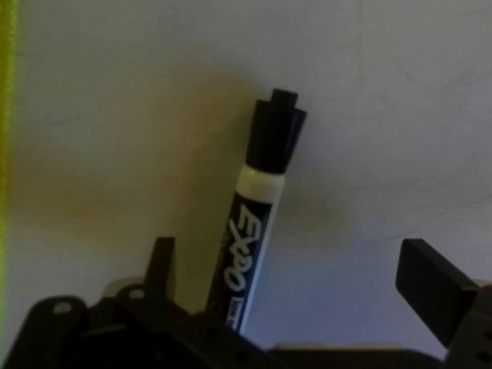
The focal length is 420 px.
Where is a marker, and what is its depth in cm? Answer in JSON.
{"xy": [277, 124], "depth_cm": 14.4}
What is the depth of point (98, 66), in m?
0.149
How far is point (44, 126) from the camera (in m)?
0.155
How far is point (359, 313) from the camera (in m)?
0.185
